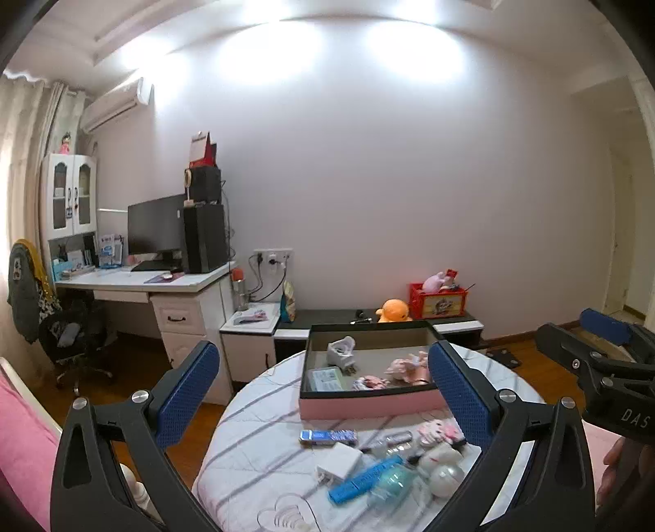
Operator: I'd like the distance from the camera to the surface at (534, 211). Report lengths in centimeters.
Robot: 138 cm
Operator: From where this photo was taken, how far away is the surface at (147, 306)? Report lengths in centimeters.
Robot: 169 cm
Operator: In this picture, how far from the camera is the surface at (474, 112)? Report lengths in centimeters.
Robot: 126 cm
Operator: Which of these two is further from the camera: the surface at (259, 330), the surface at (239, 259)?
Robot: The surface at (239, 259)
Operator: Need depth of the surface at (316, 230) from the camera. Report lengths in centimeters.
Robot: 148 cm
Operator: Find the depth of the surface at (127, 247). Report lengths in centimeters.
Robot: 155 cm
